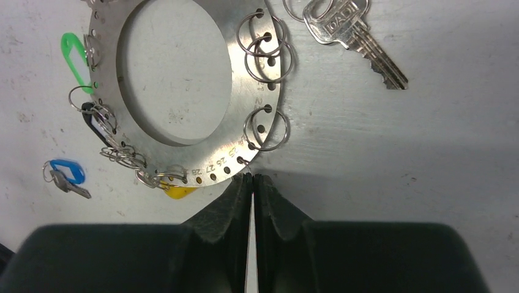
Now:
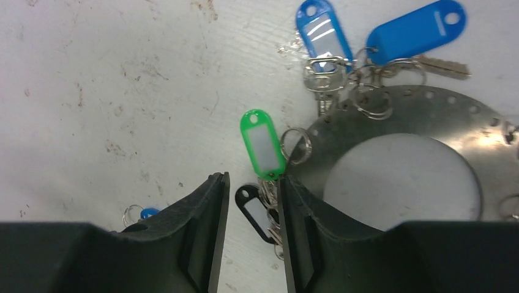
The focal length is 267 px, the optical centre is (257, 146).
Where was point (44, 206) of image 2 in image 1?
[13, 184]
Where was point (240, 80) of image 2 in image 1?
[53, 19]
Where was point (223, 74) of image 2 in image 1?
[43, 19]
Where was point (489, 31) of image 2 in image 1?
out of view
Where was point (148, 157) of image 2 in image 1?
[39, 115]
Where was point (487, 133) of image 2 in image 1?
out of view
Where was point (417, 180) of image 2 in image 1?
[181, 47]
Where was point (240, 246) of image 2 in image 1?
[110, 171]
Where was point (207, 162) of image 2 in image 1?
[65, 102]
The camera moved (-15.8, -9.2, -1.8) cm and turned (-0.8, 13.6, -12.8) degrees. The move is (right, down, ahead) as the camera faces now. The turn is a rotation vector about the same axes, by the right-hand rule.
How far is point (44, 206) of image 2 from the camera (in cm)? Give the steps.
Same point in image 1: (13, 184)
Lens distortion: small
Without the rotation = (13, 184) rotated by (0.8, -13.6, 12.8) degrees = (-142, 111)
Shift in x = -142 - 44 = -186 px
Pixels from centre = -142 - 257 = -399 px
Depth = (focal length * move right - pixels from centre * move ahead) / shift = (267 * (-15.8) - (-399) * (-1.8)) / (-186) = (-4218.6 - 718.2) / (-186) = -4936.8 / (-186) = 26.5 cm
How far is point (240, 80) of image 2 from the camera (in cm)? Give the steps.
Same point in image 1: (53, 19)
Lens distortion: small
Without the rotation = (53, 19) rotated by (0.8, -13.6, 12.8) degrees = (-27, -78)
Shift in x = -27 - 240 = -267 px
Pixels from centre = -27 - 257 = -284 px
Depth = (focal length * move right - pixels from centre * move ahead) / shift = (267 * (-15.8) - (-284) * (-1.8)) / (-267) = (-4218.6 - 511.2) / (-267) = -4729.8 / (-267) = 17.7 cm
